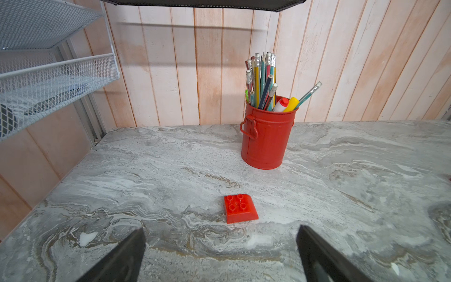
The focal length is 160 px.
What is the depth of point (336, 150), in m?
0.377
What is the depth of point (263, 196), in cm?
26.6
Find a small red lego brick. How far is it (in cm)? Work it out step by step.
Location: (238, 204)
Endpoints: (224, 210), (253, 205)
Span in the image = sqrt((253 - 224)^2 + (210 - 205)^2) = 29 px
Actual span: about 4.4 cm
Depth = focal length * actual span / span in the image = 160 * 4.4 / 29 = 24.3 cm
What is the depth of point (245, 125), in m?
0.302
